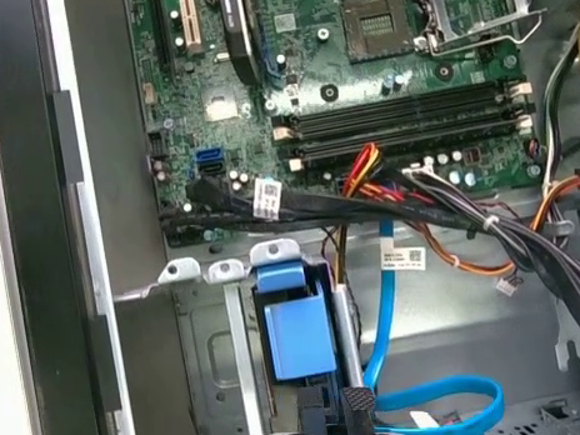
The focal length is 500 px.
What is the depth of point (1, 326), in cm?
33.4
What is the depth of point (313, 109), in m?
0.319
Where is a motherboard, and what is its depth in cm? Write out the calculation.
Pixel: (299, 39)
Opposite edges: (135, 63), (515, 44)
Apparent span = sqrt((515 - 135)^2 + (63 - 44)^2) = 380 px
True span: about 24.6 cm
Distance from the camera = focal length * true span / apparent span = 500 * 24.6 / 380 = 32.4 cm
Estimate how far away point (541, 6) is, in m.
0.293
